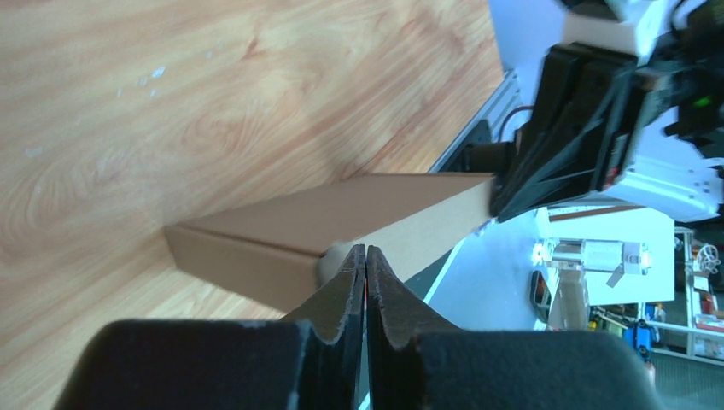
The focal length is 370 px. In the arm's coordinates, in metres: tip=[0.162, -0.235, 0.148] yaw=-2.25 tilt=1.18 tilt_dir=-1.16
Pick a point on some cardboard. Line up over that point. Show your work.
Cardboard: pixel (267, 248)
Spot straight below the gripper: (202, 243)
Error right in the image ≈ -0.016 m, ignoring height (the point only appears right of the landing spot because of the viewpoint)
Error up in the image ≈ 0.000 m
Image right, in the arm's axes = (cos(yaw), sin(yaw)) = (cos(-2.25), sin(-2.25)) = (-0.628, -0.778)
Image up, in the arm's axes = (-sin(yaw), cos(yaw)) = (0.778, -0.628)
Move = error right × image right + error up × image up = -0.016 × (-0.628, -0.778) + 0.000 × (0.778, -0.628) = (0.010, 0.012) m
New position = tip + move = (0.162, -0.235) + (0.010, 0.012) = (0.172, -0.223) m
Distance to move = √(0.010² + 0.012²) = 0.016 m
Lined up before moving (within 0.02 m)? 0.016 < 0.02, so yes
